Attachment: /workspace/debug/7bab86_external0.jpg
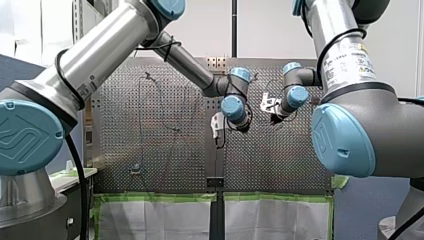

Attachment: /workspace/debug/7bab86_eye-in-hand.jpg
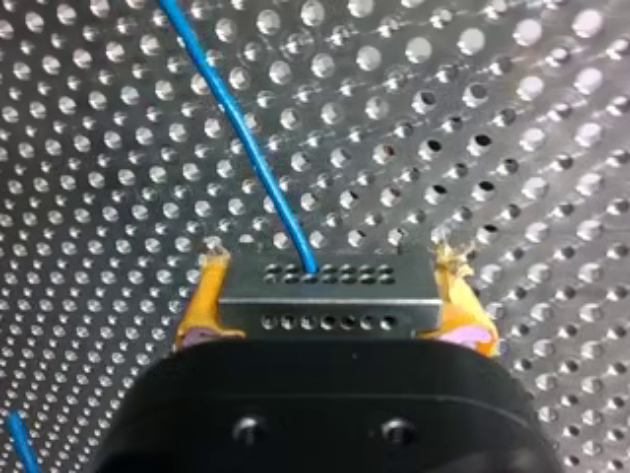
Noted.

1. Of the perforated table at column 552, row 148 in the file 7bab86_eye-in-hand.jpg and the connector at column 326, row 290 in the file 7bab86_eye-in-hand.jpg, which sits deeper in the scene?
perforated table
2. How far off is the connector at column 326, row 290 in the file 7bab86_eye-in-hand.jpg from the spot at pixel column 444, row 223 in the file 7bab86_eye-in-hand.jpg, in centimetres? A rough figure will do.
16
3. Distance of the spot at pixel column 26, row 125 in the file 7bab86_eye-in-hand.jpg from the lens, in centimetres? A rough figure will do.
32
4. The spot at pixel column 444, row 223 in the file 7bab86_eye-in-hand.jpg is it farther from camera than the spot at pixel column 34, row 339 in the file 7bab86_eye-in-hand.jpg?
no
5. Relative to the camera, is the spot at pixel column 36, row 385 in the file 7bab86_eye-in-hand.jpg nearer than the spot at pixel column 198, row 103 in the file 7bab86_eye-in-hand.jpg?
no
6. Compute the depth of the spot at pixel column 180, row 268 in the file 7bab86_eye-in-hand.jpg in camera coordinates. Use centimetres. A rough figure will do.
33
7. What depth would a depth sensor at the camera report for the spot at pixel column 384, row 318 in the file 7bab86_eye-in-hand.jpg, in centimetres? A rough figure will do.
11
